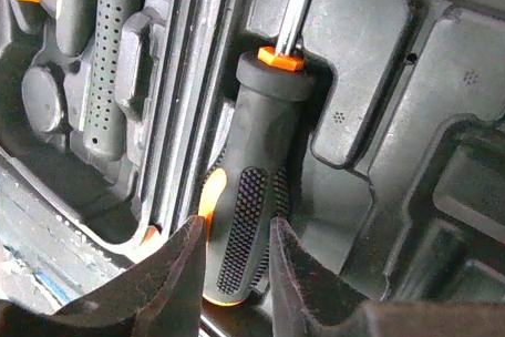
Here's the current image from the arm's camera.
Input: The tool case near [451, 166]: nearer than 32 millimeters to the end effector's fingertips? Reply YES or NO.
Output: NO
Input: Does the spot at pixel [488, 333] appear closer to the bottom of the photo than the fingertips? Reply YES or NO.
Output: YES
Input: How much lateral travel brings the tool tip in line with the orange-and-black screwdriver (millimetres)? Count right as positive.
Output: 2
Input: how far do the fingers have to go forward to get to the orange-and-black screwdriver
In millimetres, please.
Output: 7
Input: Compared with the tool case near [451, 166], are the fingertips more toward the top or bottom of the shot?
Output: bottom
